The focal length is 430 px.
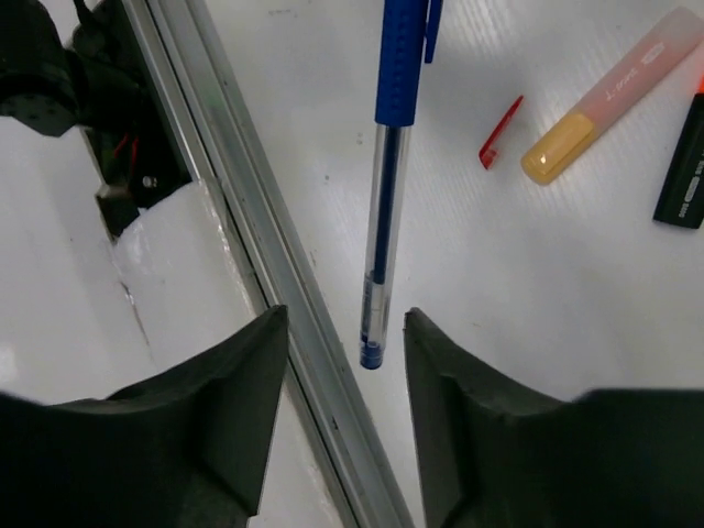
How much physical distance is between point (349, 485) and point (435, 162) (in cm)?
28.0

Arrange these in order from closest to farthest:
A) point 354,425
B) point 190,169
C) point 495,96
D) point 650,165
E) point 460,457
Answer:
point 460,457
point 650,165
point 495,96
point 354,425
point 190,169

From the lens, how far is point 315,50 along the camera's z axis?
0.34 meters

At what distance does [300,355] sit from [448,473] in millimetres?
333

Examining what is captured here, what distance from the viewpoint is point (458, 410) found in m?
0.07

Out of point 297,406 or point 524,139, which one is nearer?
point 524,139

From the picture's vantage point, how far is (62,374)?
1.689 ft

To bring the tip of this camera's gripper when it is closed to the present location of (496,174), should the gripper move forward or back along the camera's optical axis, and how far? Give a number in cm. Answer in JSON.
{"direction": "forward", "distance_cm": 14.6}

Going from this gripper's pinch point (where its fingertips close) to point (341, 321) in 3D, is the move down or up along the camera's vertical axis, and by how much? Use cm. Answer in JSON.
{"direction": "down", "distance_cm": 3.1}

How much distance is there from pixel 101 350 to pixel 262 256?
23.8cm

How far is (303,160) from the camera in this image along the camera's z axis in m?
0.35

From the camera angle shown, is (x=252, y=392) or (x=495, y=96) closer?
(x=252, y=392)

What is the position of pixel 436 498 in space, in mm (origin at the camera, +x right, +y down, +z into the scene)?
(15, 48, 87)

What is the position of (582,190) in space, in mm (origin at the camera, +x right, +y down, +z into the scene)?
(142, -45, 275)

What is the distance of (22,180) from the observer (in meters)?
0.51

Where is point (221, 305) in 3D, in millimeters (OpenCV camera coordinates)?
(-129, 41, 398)

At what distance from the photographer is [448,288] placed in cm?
31.7

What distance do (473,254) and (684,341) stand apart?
5.43 inches

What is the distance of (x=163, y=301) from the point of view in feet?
1.40

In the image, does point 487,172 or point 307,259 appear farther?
point 307,259

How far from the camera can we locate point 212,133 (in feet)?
1.30

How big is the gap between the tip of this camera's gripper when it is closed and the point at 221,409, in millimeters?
72

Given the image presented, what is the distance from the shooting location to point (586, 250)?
10.94 inches

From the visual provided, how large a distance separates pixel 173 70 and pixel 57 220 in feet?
0.76

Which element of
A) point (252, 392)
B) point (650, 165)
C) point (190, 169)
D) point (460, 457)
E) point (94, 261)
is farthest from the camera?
point (94, 261)

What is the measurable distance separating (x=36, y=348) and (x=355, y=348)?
1.432 ft

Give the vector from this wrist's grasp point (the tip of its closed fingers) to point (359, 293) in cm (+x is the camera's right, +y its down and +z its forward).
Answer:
(0.4, 0.7, 19.8)
